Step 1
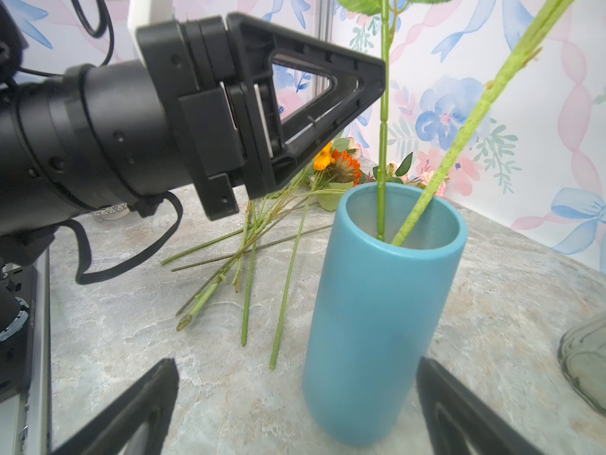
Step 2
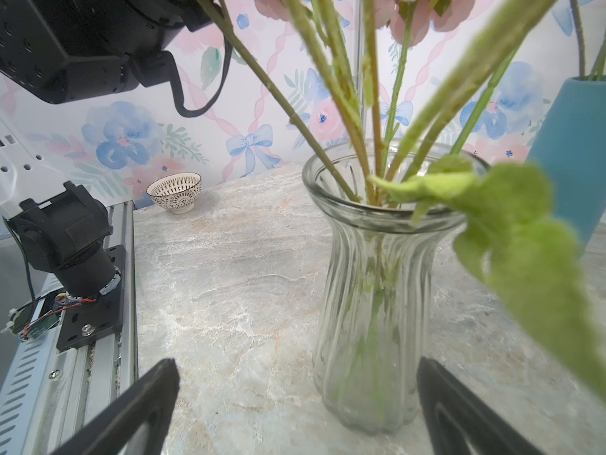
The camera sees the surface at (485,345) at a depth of two hundred eighty-three millimetres.
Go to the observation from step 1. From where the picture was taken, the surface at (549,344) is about three hundred twenty-nine millimetres away.
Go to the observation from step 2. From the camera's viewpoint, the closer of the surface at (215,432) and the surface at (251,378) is the surface at (215,432).
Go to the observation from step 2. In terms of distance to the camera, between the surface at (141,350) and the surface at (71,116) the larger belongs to the surface at (71,116).
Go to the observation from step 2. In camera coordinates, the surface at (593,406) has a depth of two hundred thirty-four millimetres.
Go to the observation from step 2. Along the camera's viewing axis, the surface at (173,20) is one hundred fifty millimetres out.
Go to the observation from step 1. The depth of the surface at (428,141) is six hundred two millimetres.
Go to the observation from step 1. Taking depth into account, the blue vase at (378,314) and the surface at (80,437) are one hundred twenty-seven millimetres apart.
